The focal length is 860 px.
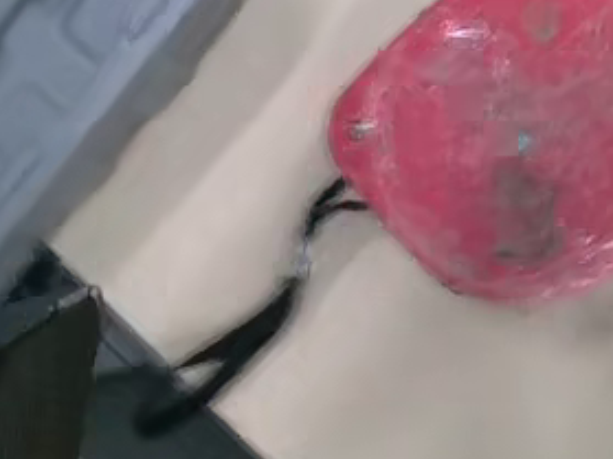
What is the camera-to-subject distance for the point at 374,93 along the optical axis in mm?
155

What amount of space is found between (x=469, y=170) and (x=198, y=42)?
6.1cm

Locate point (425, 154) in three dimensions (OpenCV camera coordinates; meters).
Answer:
(0.021, -0.013, 0.152)

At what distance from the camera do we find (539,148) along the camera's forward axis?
0.147 metres

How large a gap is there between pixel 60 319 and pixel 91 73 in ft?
0.333

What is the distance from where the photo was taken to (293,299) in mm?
171

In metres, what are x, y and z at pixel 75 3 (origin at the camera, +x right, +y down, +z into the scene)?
(-0.048, -0.047, 0.179)

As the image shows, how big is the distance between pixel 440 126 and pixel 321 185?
0.106 feet

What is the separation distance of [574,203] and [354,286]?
0.048 meters

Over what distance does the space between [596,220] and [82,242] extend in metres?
0.105

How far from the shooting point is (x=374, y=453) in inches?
6.66

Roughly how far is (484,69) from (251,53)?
52 millimetres

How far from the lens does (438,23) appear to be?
0.152 m

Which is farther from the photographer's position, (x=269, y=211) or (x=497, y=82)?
(x=269, y=211)

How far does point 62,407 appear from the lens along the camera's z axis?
3.43 inches

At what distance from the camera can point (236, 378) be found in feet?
0.567

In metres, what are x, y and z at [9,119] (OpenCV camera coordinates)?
(-0.062, -0.023, 0.181)

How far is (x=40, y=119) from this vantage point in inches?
7.08

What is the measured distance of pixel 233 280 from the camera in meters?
0.178

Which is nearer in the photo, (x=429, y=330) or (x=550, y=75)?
(x=550, y=75)

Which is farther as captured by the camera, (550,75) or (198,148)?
(198,148)
